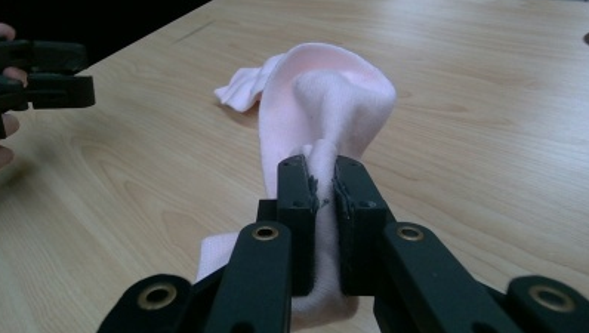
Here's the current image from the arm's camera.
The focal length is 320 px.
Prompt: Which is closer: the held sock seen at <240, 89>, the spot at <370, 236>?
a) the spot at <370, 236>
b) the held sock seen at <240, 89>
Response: a) the spot at <370, 236>

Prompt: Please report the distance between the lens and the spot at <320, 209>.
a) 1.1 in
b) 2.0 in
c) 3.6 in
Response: c) 3.6 in

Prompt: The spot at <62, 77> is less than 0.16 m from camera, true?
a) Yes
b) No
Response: b) No

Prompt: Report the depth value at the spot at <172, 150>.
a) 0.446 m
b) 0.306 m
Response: b) 0.306 m

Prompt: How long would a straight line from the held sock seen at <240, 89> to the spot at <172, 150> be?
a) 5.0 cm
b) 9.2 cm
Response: b) 9.2 cm

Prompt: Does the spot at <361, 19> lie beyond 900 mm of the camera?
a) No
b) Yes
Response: a) No

